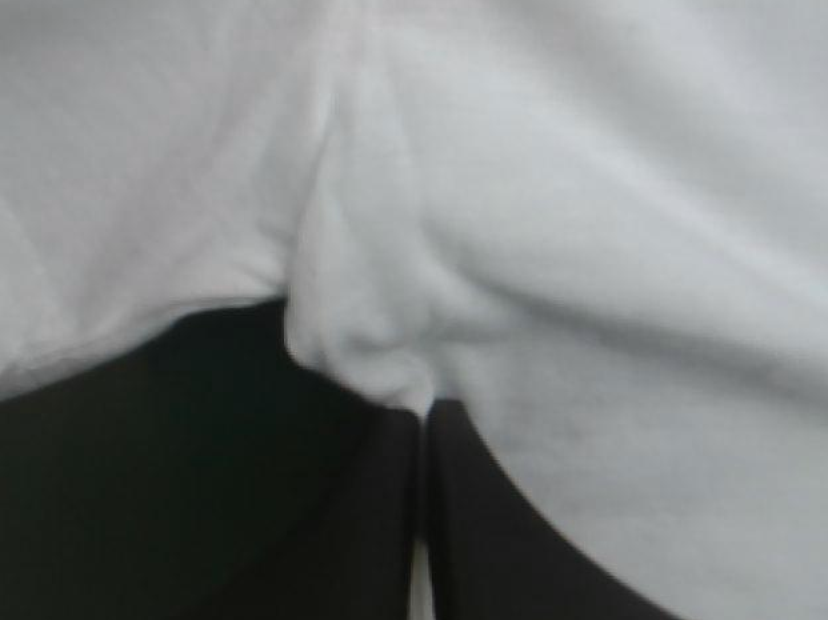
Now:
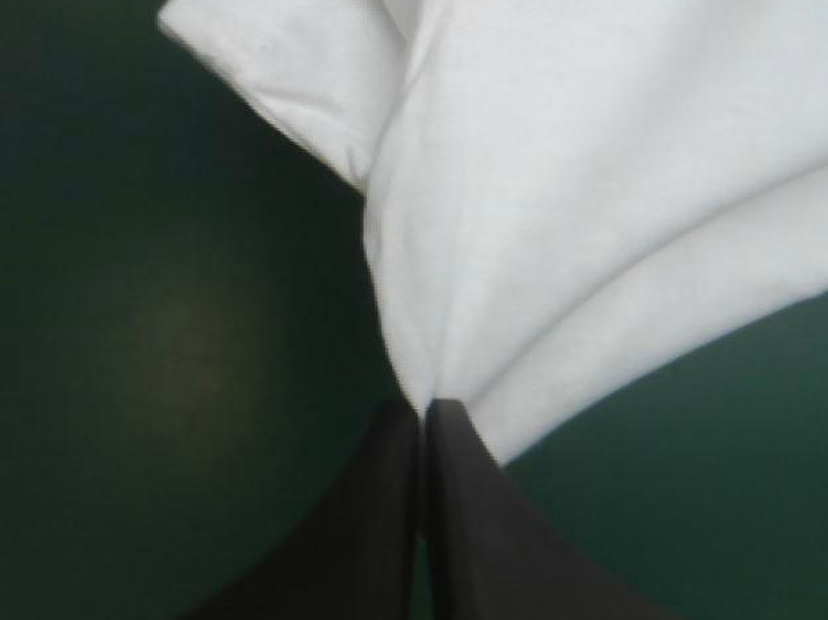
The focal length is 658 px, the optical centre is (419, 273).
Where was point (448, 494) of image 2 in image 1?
on the gripper
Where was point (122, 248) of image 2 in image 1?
out of view
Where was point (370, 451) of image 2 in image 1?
on the gripper
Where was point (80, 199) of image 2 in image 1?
out of view
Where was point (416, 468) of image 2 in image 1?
on the gripper
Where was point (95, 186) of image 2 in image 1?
out of view
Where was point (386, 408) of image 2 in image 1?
on the gripper
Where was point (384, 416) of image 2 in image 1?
on the gripper
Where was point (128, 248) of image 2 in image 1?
out of view
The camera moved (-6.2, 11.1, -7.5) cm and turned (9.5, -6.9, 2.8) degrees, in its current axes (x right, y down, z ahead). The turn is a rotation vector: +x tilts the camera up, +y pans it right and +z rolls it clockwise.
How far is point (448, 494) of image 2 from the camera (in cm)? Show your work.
Same point in image 1: it moves with the camera, so can't triangulate
Estimated depth ≈ 8.5 cm
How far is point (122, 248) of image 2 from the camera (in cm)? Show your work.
Same point in image 1: out of view, so can't triangulate
Estimated depth ≈ 21.4 cm
